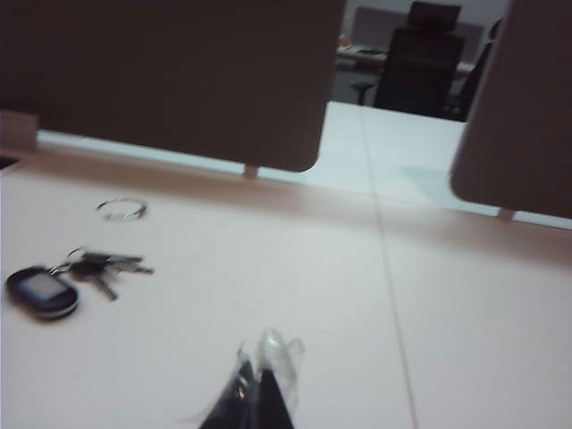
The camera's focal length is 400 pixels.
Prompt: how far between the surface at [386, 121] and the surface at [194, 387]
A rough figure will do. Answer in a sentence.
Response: The direct distance between the surface at [386, 121] and the surface at [194, 387] works out to 101 centimeters.

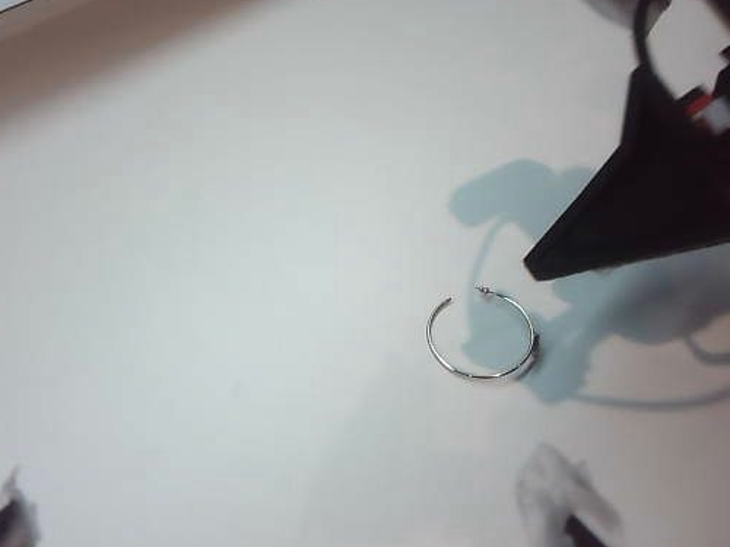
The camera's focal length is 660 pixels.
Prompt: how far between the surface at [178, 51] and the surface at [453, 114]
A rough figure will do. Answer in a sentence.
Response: The direct distance between the surface at [178, 51] and the surface at [453, 114] works out to 21 centimeters.

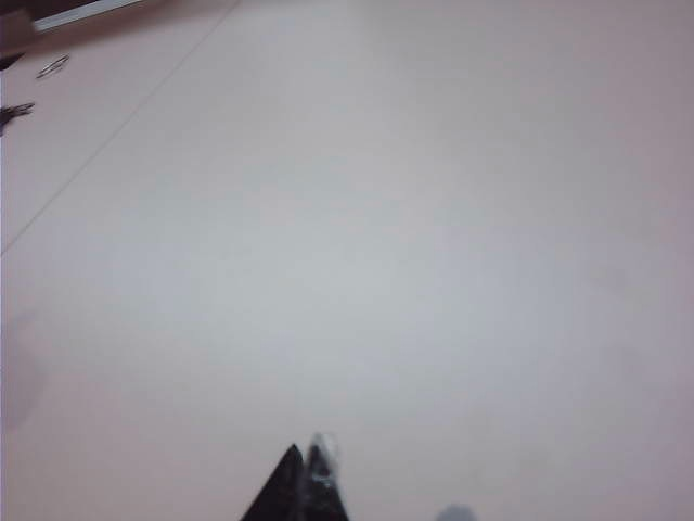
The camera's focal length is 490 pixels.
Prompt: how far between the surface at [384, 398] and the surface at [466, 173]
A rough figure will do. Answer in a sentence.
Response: The direct distance between the surface at [384, 398] and the surface at [466, 173] works out to 13 centimeters.

